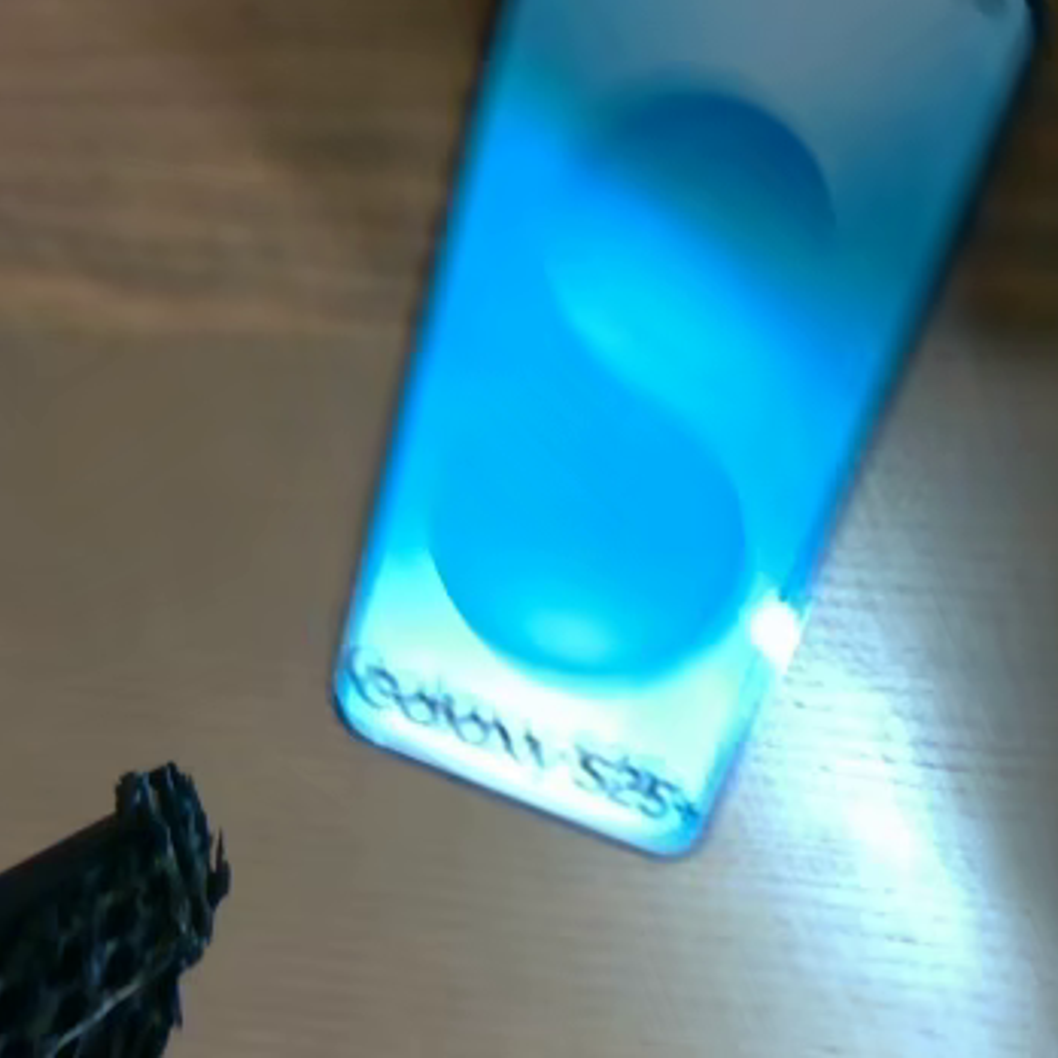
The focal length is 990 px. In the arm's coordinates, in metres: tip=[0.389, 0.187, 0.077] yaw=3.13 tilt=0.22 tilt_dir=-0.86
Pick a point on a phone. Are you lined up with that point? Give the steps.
Phone: pixel (740, 114)
Spot straight below the gripper: (710, 578)
Gap right in the image ≈ 0.002 m
Gap up in the image ≈ 0.074 m
Image right, in the arm's axes = (cos(yaw), sin(yaw)) = (cos(3.13), sin(3.13)) = (-1.000, 0.012)
Image up, in the arm's axes = (-sin(yaw), cos(yaw)) = (-0.012, -1.000)
Move = gap right × image right + gap up × image up = 0.002 × (-1.000, 0.012) + 0.074 × (-0.012, -1.000) = (-0.003, -0.074) m
Goal = tip + move = (0.389, 0.187) + (-0.003, -0.074) = (0.386, 0.113) m
Length of the move = √((-0.003)² + (-0.074)²) = 0.074 m
Lined up (within 0.02 m)? 0.074 ≥ 0.02, so no
